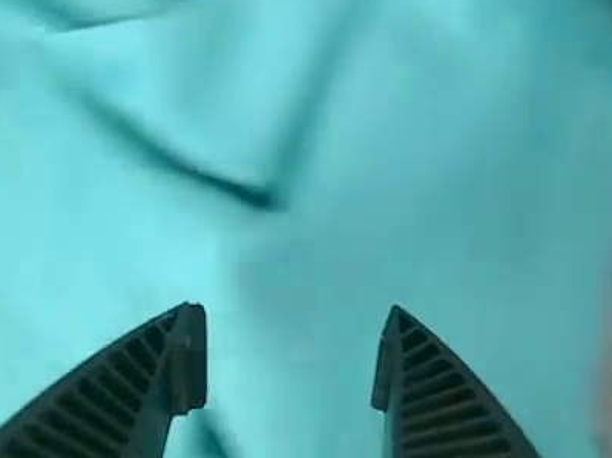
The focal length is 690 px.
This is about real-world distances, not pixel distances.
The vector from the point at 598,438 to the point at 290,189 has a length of 4.6 in.
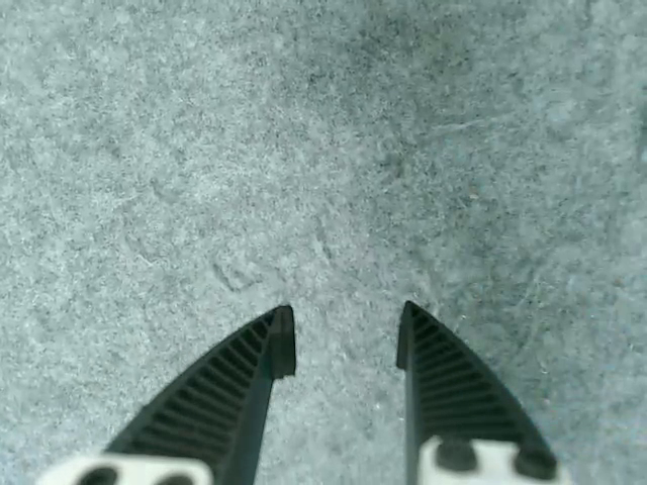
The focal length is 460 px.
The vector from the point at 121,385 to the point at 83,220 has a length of 3.6 in.
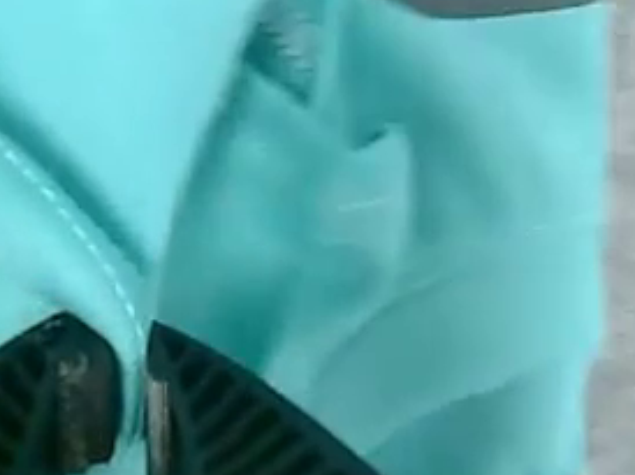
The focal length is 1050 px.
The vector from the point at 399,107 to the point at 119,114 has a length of 1.6 in.
